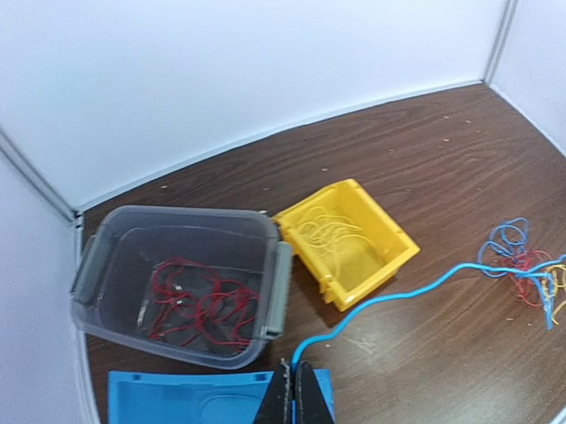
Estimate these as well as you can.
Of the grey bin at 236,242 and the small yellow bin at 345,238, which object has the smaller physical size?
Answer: small yellow bin
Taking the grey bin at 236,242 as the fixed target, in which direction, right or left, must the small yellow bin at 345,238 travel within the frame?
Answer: left
